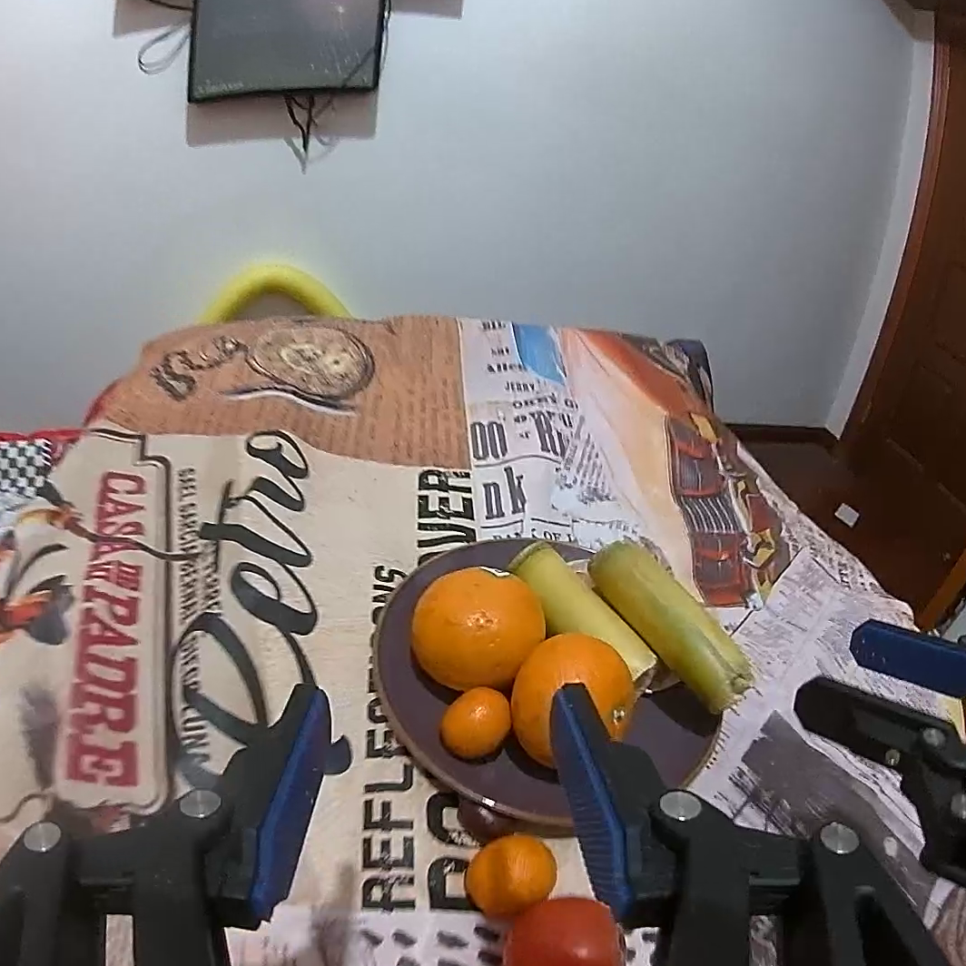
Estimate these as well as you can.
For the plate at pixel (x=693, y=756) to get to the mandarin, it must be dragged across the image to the left.
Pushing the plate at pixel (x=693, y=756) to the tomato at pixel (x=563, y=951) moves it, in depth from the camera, closer
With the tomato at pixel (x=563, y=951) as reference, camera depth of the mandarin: farther.
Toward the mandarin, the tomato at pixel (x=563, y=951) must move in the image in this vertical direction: up.
